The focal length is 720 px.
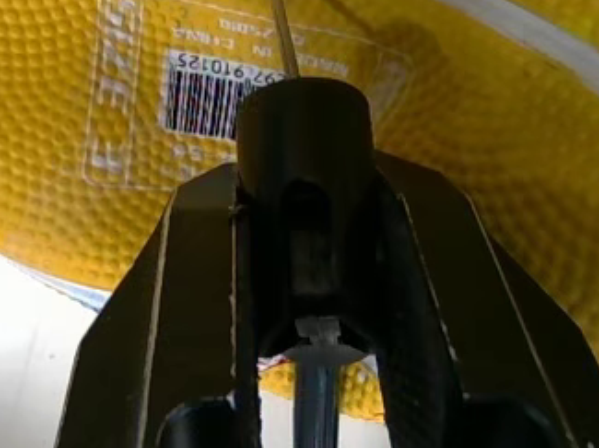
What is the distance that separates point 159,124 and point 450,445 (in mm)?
65

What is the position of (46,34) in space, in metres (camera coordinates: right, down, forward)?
(-0.038, -0.029, 0.104)

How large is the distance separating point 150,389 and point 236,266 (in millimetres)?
16

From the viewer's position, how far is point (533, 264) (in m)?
0.09

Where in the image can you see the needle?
(279, 19)

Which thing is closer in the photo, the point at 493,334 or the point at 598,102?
the point at 493,334

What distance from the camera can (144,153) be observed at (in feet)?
0.36

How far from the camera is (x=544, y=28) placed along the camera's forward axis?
0.09m

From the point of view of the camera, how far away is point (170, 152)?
110mm

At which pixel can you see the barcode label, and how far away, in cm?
(214, 91), 10.9 cm

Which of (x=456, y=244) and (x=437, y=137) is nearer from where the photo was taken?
(x=456, y=244)

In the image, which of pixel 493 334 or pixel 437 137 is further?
pixel 437 137

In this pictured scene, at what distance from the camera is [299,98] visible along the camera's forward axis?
86mm

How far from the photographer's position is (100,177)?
10.7 centimetres

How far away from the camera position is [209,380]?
0.06m

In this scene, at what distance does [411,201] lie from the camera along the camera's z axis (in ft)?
0.27

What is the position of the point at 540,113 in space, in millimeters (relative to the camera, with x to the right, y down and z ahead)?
(30, -14, 94)
